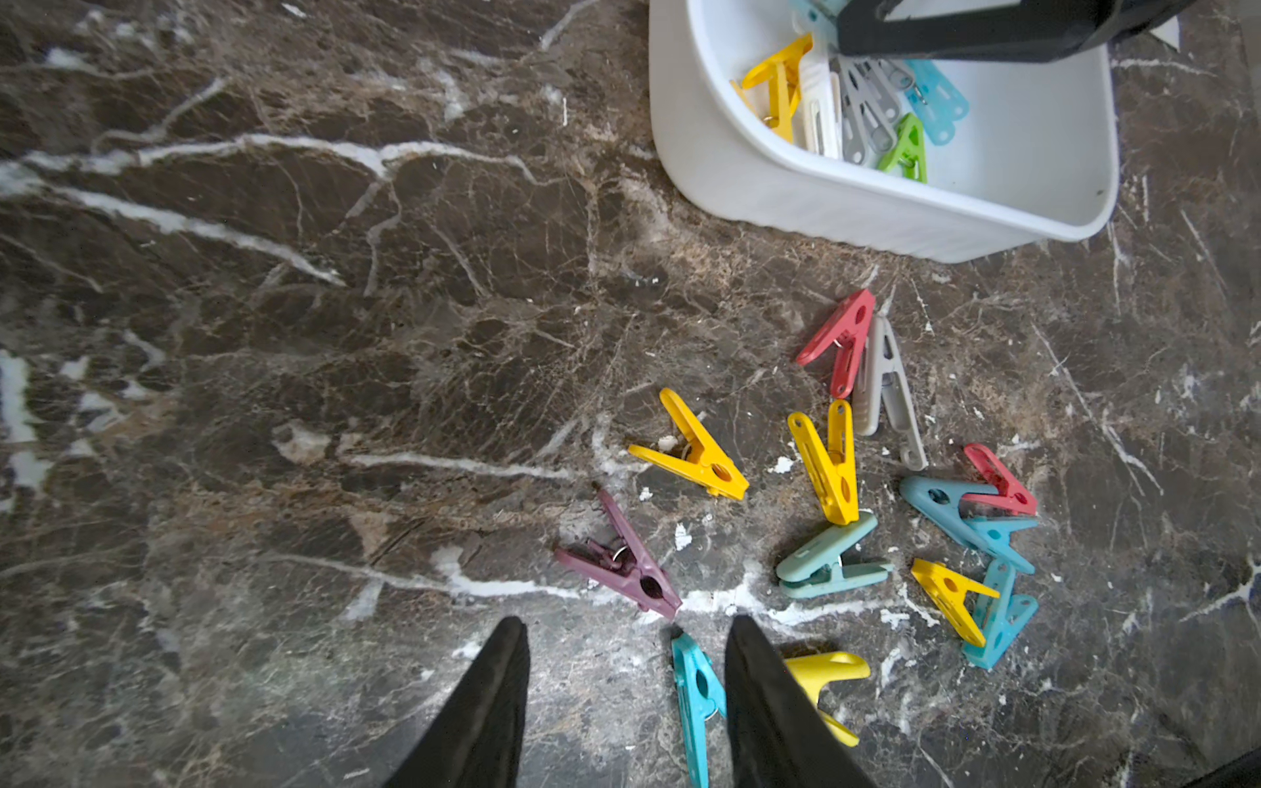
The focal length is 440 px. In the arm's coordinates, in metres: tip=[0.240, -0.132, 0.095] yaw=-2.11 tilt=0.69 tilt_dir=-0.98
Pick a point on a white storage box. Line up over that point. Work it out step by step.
White storage box: at (1022, 176)
Spot straight below the gripper: (555, 564)
Offset right in the image ≈ 0.262 m
Offset up in the image ≈ 0.191 m
Image right, in the arm's axes = (cos(yaw), sin(yaw)) = (cos(-2.11), sin(-2.11)) = (-0.513, -0.858)
Image up, in the arm's axes = (-sin(yaw), cos(yaw)) = (0.858, -0.513)
Move = offset right * image right + offset up * image up = 0.262 * (-0.513, -0.858) + 0.191 * (0.858, -0.513) = (0.029, -0.323) m
Goal = tip + move = (0.240, -0.132) + (0.029, -0.323) = (0.269, -0.455) m
Length of the move = sqrt(0.029^2 + (-0.323)^2) = 0.324 m
Lined up before moving (within 0.02 m)? 0.324 >= 0.02, so no
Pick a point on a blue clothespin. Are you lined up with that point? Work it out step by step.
Blue clothespin: at (812, 572)
Spot straight below the gripper: (555, 564)
Offset right in the image ≈ 0.116 m
Offset up in the image ≈ -0.010 m
Image right, in the arm's axes = (cos(yaw), sin(yaw)) = (cos(-2.11), sin(-2.11)) = (-0.513, -0.858)
Image up, in the arm's axes = (-sin(yaw), cos(yaw)) = (0.858, -0.513)
Move = offset right * image right + offset up * image up = 0.116 * (-0.513, -0.858) + (-0.010) * (0.858, -0.513) = (-0.068, -0.094) m
Goal = tip + move = (0.240, -0.132) + (-0.068, -0.094) = (0.172, -0.226) m
Length of the move = sqrt((-0.068)^2 + (-0.094)^2) = 0.116 m
Lined up (within 0.02 m)? 0.116 >= 0.02, so no
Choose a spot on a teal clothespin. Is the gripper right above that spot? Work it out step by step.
Teal clothespin: at (1005, 614)
Spot straight below the gripper: (555, 564)
Offset right in the image ≈ 0.262 m
Offset up in the image ≈ -0.045 m
Image right, in the arm's axes = (cos(yaw), sin(yaw)) = (cos(-2.11), sin(-2.11)) = (-0.513, -0.858)
Image up, in the arm's axes = (-sin(yaw), cos(yaw)) = (0.858, -0.513)
Move = offset right * image right + offset up * image up = 0.262 * (-0.513, -0.858) + (-0.045) * (0.858, -0.513) = (-0.173, -0.202) m
Goal = tip + move = (0.240, -0.132) + (-0.173, -0.202) = (0.067, -0.334) m
Length of the move = sqrt((-0.173)^2 + (-0.202)^2) = 0.266 m
Lined up (within 0.02 m)? 0.266 >= 0.02, so no
